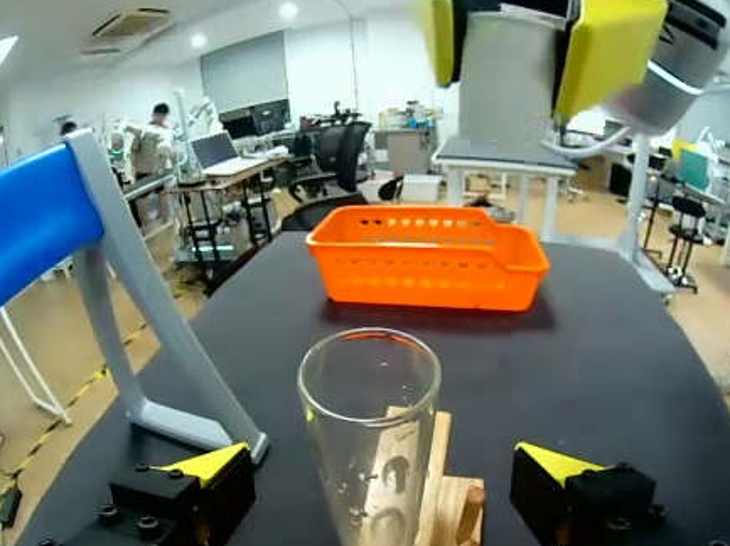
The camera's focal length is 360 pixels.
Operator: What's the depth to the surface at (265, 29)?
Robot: 4347 mm
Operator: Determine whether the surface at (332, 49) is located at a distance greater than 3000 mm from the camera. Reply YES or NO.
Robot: YES
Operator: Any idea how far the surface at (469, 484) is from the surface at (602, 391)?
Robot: 183 mm
